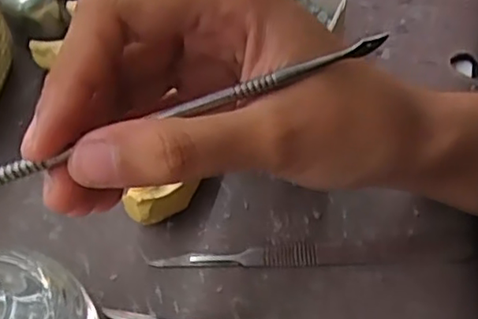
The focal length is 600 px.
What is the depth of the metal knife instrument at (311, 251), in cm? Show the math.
Opposite edges: (150, 262), (474, 245)
Actual size ≈ 14.3 cm
Apparent size = sqrt((474 - 150)^2 + (262 - 245)^2) = 324 px
Distance from the camera = focal length * actual size / apparent size = 600 * 14.3 / 324 = 26.5 cm
